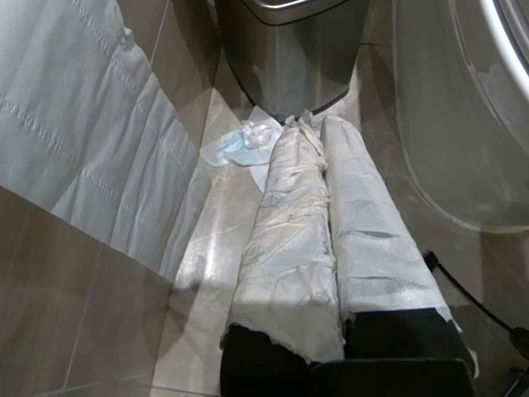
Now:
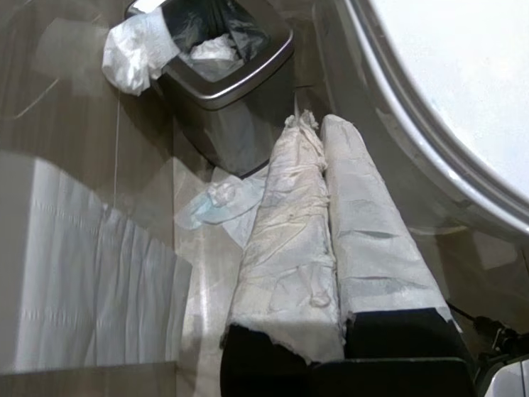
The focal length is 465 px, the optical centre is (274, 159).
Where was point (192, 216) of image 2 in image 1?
[220, 153]
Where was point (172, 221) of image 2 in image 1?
[197, 152]
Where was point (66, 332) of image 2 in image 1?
[35, 147]
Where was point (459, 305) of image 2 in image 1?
[495, 312]
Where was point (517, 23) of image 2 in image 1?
out of view
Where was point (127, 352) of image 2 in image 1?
[115, 231]
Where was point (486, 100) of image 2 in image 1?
out of view
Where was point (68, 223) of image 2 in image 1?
[72, 5]
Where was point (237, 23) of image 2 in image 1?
out of view
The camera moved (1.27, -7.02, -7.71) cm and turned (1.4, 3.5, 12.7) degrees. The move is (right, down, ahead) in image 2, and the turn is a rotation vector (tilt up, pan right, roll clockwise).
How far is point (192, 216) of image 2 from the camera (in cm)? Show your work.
Same point in image 1: (220, 153)
Lens distortion: small
Without the rotation = (220, 153) rotated by (-1.4, -3.5, -12.7) degrees = (192, 180)
Disparity in y = 180 - 216 = -36 px
Pixels from centre = 180 - 159 = 21 px
Depth = (focal length * move down - pixels from centre * move ahead) / disparity = (465 * (-7.02) - 21 * (-7.71)) / (-36) = (-3264.3 - (-161.91)) / (-36) = -3102.39 / (-36) = 86.2 cm
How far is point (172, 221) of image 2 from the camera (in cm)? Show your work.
Same point in image 1: (197, 152)
Lens distortion: small
Without the rotation = (197, 152) rotated by (-1.4, -3.5, -12.7) degrees = (169, 184)
Disparity in y = 184 - 221 = -37 px
Pixels from centre = 184 - 159 = 25 px
Depth = (focal length * move down - pixels from centre * move ahead) / disparity = (465 * (-7.02) - 25 * (-7.71)) / (-37) = (-3264.3 - (-192.75)) / (-37) = -3071.55 / (-37) = 83.0 cm
